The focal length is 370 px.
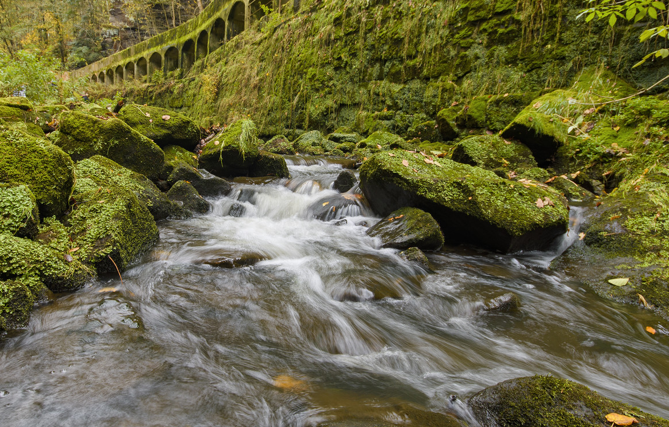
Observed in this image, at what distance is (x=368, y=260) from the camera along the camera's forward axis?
4456mm

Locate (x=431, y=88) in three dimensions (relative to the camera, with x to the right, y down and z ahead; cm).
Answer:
(206, -285, 872)

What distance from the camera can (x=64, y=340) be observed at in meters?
2.27

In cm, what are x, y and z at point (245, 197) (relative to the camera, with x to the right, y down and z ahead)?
(-160, -29, 621)

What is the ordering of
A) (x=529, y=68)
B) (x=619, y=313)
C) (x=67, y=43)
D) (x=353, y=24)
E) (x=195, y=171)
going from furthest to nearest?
(x=67, y=43), (x=353, y=24), (x=529, y=68), (x=195, y=171), (x=619, y=313)

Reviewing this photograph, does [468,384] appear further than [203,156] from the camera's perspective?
No

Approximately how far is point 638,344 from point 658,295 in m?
0.65

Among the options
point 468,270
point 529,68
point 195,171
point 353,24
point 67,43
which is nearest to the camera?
point 468,270

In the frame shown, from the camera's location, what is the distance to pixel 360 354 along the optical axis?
2963mm

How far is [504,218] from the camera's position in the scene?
4561 millimetres

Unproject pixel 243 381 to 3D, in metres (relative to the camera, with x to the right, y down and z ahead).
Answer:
(-0.60, 1.06, 2.36)

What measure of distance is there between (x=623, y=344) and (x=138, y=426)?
3.50 meters

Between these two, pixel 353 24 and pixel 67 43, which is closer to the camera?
pixel 353 24

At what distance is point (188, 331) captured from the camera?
2.80m

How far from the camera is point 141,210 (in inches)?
156

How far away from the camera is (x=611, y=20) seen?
10.7 feet

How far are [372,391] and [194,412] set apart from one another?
1.08m

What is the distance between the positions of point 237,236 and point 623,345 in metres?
3.94

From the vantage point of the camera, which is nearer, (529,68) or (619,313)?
(619,313)

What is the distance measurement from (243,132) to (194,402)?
223 inches

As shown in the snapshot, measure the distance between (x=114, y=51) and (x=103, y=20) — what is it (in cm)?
262

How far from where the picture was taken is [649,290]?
3.78 metres

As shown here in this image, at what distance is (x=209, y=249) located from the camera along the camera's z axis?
14.0 ft
